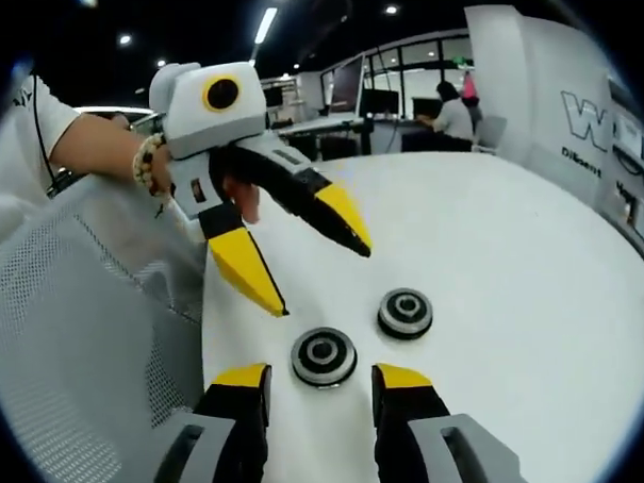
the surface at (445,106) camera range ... 150.0 cm
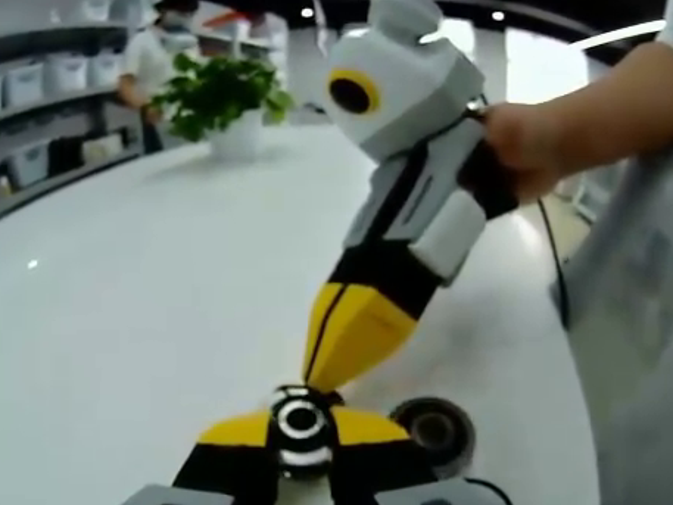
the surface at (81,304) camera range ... 20.6 cm
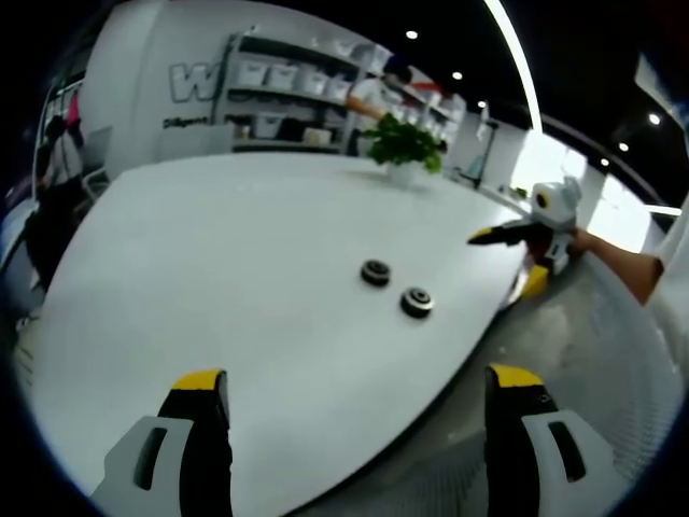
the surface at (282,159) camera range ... 92.6 cm
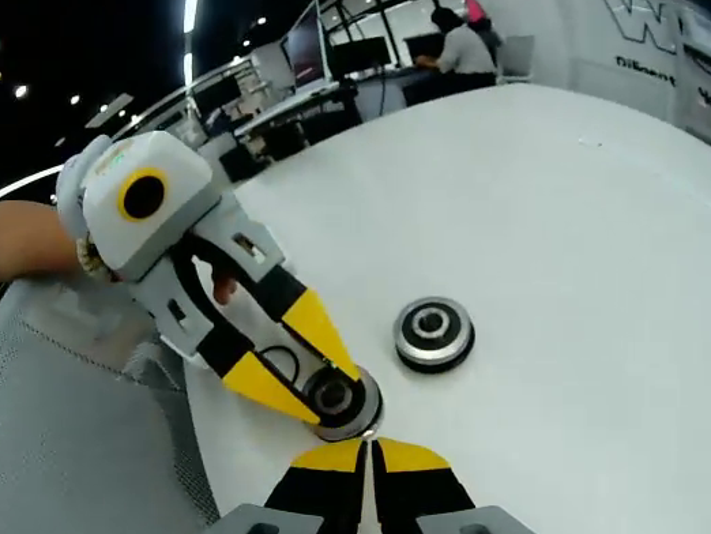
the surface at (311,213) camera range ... 33.0 cm
